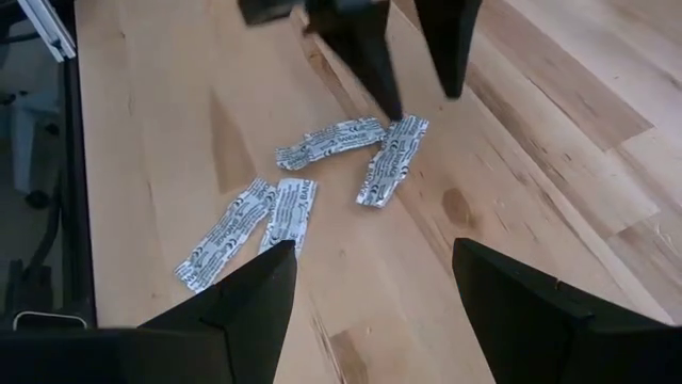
Pixel column 123, row 291 is how far from the camera, in centimeters? Format: JSON
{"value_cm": 23.4}
Pixel column 376, row 336 is how far from the camera, in centimeters? Format: JSON
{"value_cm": 20.2}
Pixel column 158, row 246 is how far from the camera, in centimeters? Format: JSON
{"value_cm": 24.7}
